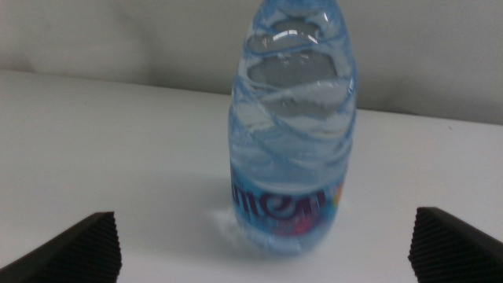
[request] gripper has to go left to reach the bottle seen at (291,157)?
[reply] no
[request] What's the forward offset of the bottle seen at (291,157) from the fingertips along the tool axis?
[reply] 5.5cm
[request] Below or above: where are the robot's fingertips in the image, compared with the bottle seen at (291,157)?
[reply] below
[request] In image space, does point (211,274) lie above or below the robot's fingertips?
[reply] below
